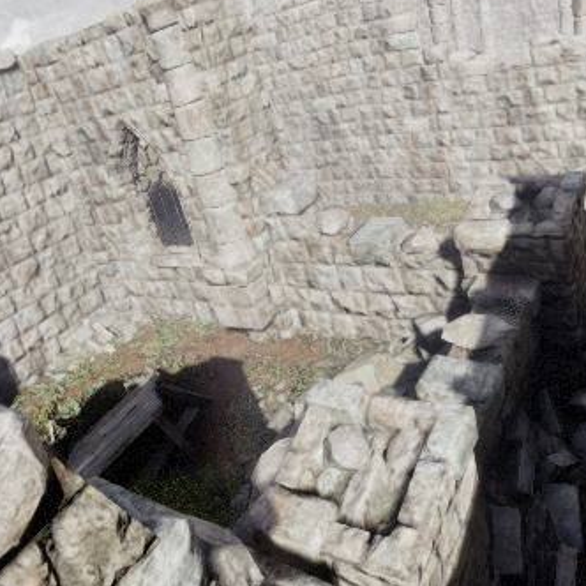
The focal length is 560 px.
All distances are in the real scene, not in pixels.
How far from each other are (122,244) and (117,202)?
1.09 metres

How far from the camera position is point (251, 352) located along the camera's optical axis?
35.8 feet

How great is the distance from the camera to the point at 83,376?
37.5 feet

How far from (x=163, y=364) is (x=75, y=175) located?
4.68 m

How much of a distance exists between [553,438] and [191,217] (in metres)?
7.02

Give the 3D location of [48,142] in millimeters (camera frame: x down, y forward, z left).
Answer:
(-3362, 11651, 5448)

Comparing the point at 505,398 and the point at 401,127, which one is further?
the point at 401,127

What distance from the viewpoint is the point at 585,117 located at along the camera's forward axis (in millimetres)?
12551

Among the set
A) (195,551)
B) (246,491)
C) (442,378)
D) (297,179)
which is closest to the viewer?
(195,551)

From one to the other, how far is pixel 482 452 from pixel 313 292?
4.65 meters

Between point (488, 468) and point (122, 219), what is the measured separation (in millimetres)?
8830

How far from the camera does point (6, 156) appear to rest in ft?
35.7

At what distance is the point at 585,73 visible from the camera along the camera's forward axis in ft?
39.7

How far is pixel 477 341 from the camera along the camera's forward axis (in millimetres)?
7039

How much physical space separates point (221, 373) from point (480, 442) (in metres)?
5.31

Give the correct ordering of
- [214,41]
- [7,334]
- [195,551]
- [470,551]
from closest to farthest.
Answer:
[195,551]
[470,551]
[214,41]
[7,334]

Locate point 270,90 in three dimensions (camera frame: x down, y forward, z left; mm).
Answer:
(-6075, 16311, 699)

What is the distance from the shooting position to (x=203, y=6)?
331 inches

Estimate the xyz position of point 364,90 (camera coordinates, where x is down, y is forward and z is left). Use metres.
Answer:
(-5.40, 14.78, -1.83)

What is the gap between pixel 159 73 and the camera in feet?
30.2

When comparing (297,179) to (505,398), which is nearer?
(505,398)

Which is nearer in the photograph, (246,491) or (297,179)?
(246,491)

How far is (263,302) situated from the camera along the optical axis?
10.5 metres
